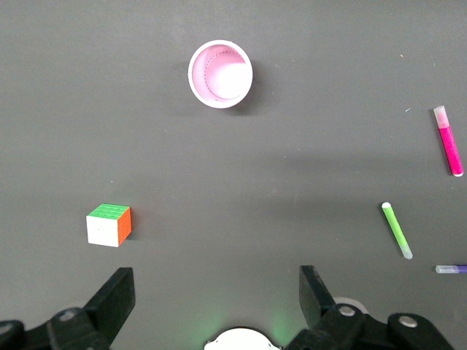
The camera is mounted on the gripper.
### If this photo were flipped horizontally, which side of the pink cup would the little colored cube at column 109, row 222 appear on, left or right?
Right

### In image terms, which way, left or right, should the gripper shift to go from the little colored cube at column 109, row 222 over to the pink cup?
Right

